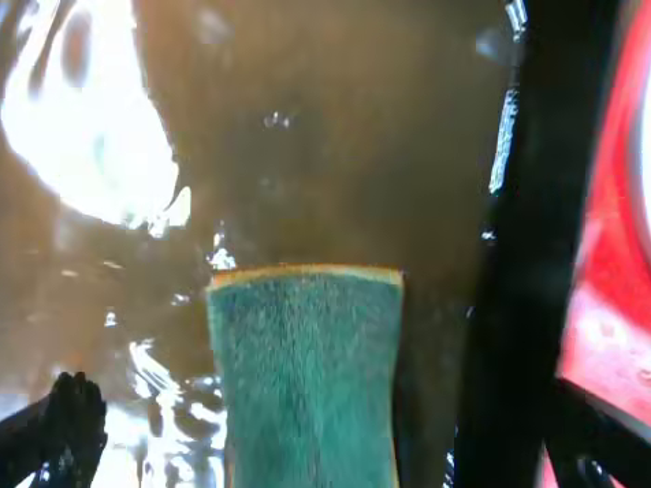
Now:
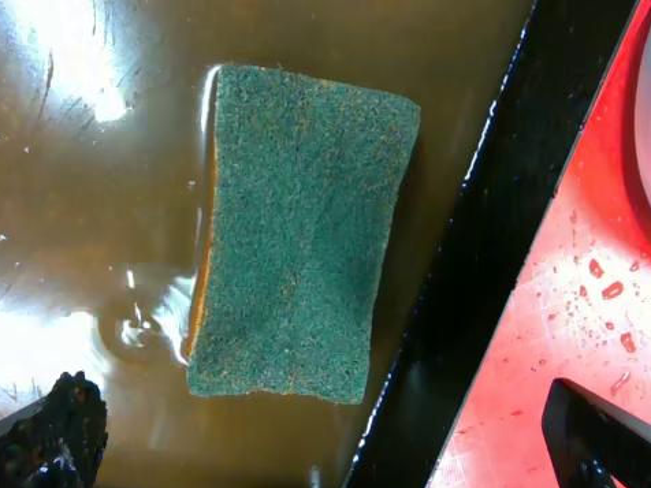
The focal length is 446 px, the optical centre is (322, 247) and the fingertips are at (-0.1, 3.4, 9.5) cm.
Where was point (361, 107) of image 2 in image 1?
[340, 299]
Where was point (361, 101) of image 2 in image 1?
[340, 293]
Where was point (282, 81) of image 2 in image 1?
[267, 290]
